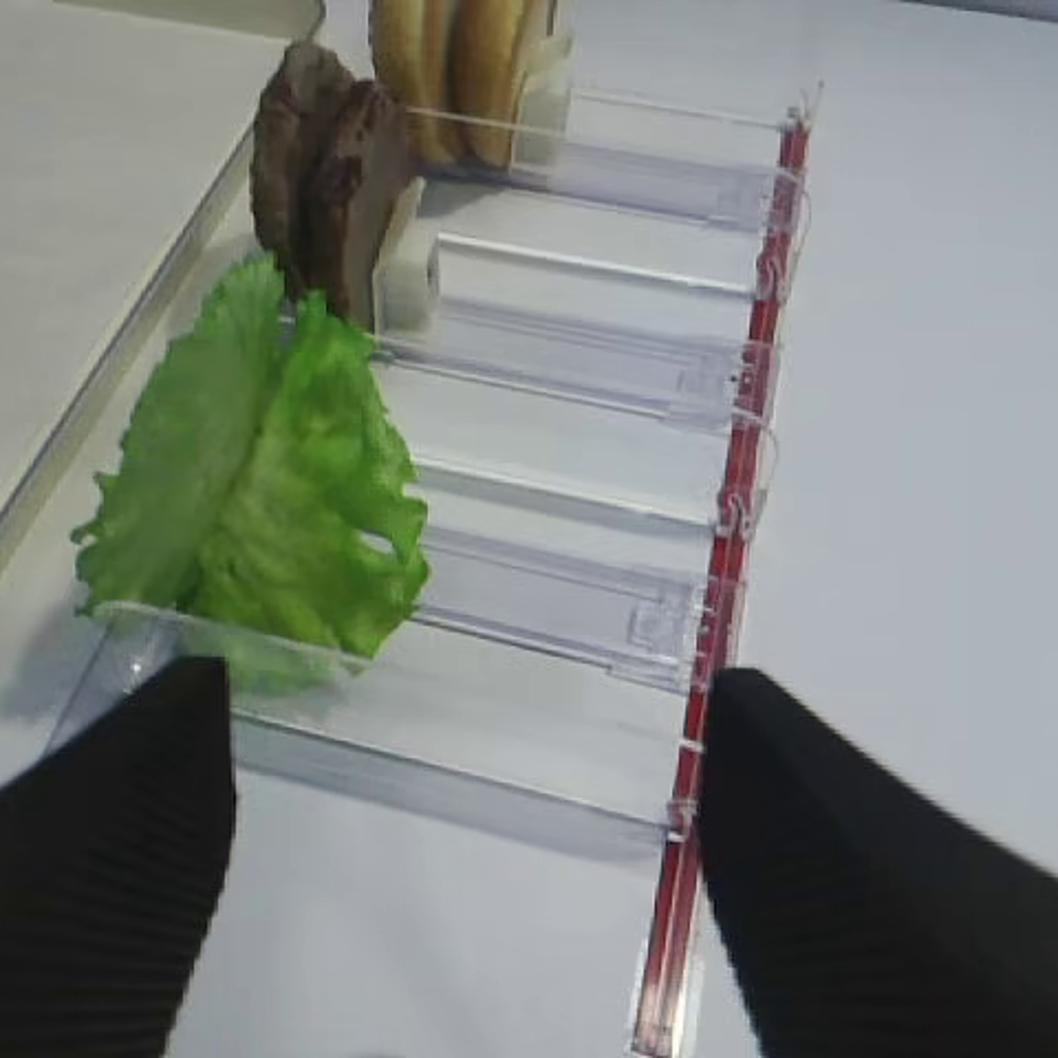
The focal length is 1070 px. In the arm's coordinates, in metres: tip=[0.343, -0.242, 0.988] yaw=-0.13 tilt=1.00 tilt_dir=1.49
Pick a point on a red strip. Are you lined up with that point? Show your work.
Red strip: at (679, 887)
Where the gripper would land if it went straight down: (525, 1029)
Error right in the picture ≈ 0.043 m
Error up in the picture ≈ 0.036 m
Picture right, in the arm's axes = (cos(yaw), sin(yaw)) = (cos(-0.13), sin(-0.13)) = (0.992, -0.130)
Picture up, in the arm's axes = (-sin(yaw), cos(yaw)) = (0.130, 0.992)
Move = error right * picture right + error up * picture up = 0.043 * (0.992, -0.130) + 0.036 * (0.130, 0.992) = (0.047, 0.030) m
New position = tip + move = (0.343, -0.242) + (0.047, 0.030) = (0.390, -0.212) m
Distance to move = sqrt(0.047^2 + 0.030^2) = 0.056 m
Lined up (within 0.02 m)? 0.056 >= 0.02, so no
